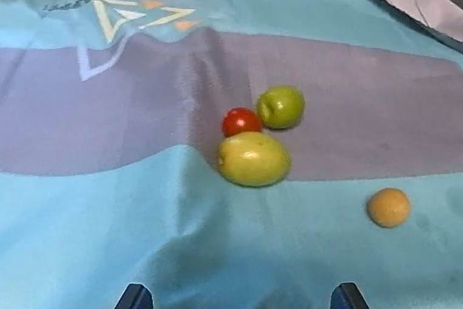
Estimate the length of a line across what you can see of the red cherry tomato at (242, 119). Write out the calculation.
True span: about 2.6 cm
Edge pixels: (222, 124), (258, 117)
Span in the image = sqrt((258 - 222)^2 + (124 - 117)^2) = 37 px
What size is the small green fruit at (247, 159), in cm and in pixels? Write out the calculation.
True span: about 4.5 cm
Edge pixels: (218, 159), (290, 159)
Span in the image = 290 - 218 = 72 px
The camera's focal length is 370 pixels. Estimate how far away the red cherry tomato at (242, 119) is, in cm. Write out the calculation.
Depth = focal length * true span / span in the image = 370 * 2.6 / 37 = 26.0 cm
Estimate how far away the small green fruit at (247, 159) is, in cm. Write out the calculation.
Depth = focal length * true span / span in the image = 370 * 4.5 / 72 = 23.1 cm
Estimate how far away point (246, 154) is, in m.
0.22
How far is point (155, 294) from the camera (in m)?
0.15
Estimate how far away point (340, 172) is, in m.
0.26
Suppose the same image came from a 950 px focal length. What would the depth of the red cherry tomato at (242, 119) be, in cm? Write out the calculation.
Depth = focal length * true span / span in the image = 950 * 2.6 / 37 = 66.8 cm
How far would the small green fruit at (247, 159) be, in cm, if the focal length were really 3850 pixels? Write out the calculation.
Depth = focal length * true span / span in the image = 3850 * 4.5 / 72 = 240.6 cm
